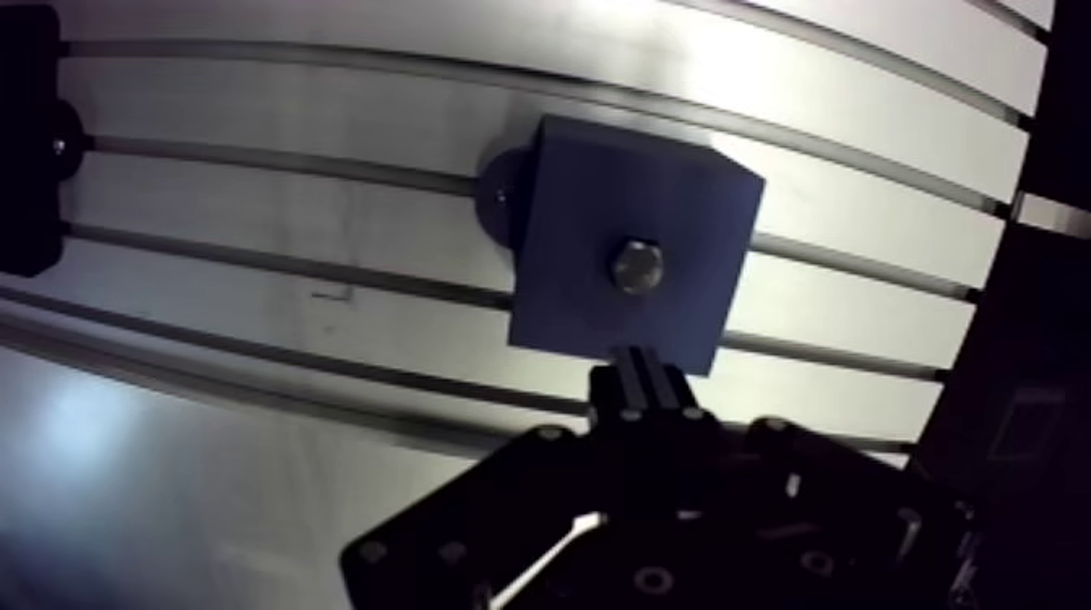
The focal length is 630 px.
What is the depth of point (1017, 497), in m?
1.535
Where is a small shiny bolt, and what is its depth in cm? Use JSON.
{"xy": [638, 262], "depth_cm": 20.0}
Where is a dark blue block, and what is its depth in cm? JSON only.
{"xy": [627, 185], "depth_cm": 19.3}
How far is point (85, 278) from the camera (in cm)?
28.8
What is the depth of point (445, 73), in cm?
25.2
